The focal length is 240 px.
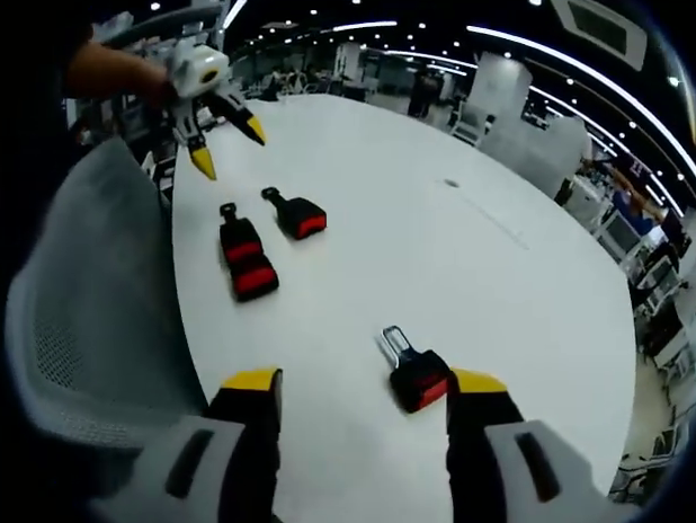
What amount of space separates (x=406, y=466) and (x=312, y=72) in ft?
20.372

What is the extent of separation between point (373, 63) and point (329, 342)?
6.142m

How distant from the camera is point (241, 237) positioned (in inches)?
10.89

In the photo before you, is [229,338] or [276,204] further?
[276,204]

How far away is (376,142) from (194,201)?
57.5cm

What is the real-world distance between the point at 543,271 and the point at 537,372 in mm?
248

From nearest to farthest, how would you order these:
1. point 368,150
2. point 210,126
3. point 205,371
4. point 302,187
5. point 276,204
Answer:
point 205,371 → point 276,204 → point 302,187 → point 368,150 → point 210,126

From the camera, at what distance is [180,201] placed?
374 mm

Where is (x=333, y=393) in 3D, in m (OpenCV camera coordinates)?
(-0.013, 0.121, 0.195)

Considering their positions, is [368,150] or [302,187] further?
[368,150]

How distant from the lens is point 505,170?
2.661 feet

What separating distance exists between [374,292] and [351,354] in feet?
0.279

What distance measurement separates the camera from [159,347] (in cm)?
18.3

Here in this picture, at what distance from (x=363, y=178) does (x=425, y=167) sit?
0.763 ft

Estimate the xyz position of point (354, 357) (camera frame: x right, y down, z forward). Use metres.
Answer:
(0.006, 0.095, 0.223)

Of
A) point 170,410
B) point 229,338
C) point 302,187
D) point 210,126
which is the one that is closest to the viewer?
point 170,410

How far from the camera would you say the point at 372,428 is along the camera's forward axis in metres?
0.174

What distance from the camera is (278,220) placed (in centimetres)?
35.6

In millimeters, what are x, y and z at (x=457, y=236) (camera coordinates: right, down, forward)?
(195, -46, 393)

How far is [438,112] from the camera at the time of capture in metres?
4.266

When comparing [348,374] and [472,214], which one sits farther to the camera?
[472,214]

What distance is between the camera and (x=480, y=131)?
2204 mm

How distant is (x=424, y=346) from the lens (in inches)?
9.43
